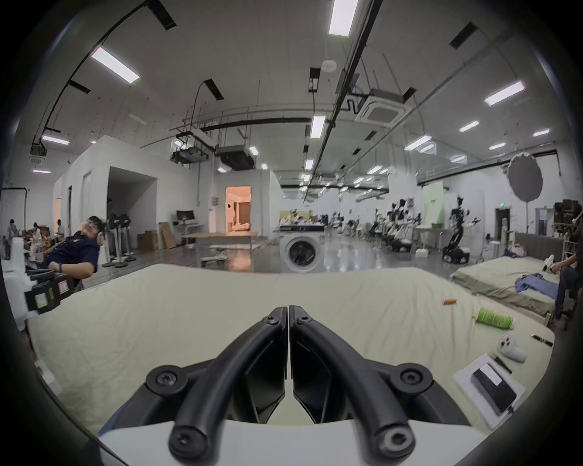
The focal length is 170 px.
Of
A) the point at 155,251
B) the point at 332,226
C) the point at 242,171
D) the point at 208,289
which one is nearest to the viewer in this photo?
the point at 208,289

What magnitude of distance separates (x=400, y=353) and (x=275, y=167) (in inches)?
384.00

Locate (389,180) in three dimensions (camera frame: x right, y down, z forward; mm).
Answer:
(4396, -2385, 6765)

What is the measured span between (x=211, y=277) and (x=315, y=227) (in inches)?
60.07

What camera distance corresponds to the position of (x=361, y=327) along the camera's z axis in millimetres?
472

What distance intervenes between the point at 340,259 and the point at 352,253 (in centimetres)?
87.4

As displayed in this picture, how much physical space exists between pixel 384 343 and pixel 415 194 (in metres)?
7.853

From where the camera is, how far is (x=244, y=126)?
271.09 inches

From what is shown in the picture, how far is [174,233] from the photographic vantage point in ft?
17.281

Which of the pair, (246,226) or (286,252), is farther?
(246,226)

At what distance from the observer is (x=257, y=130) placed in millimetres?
7243

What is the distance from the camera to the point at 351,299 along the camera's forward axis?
0.676 m

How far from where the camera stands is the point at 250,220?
723.1cm

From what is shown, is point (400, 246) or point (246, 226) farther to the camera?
point (246, 226)

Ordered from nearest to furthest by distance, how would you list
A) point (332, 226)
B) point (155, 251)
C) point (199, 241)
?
1. point (199, 241)
2. point (155, 251)
3. point (332, 226)

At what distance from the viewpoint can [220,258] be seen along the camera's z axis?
3297 millimetres

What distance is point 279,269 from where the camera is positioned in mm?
3181

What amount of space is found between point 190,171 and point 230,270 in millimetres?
5464

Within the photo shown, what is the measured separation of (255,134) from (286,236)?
7.608 m

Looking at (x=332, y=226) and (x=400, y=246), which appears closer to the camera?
(x=400, y=246)

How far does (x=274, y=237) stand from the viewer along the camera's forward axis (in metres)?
7.245

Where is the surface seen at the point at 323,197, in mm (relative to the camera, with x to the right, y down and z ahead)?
(1608, -1792, 8410)

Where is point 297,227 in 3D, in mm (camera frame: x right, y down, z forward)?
(78, -78, 2202)
